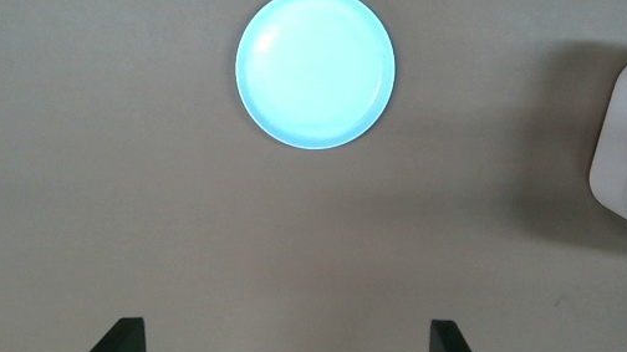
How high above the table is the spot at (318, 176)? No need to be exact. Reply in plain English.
Its height is 0 millimeters.

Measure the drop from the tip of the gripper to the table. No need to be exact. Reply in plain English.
The tips are 444 millimeters up.

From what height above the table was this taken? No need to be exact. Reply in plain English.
The camera is at 593 millimeters.

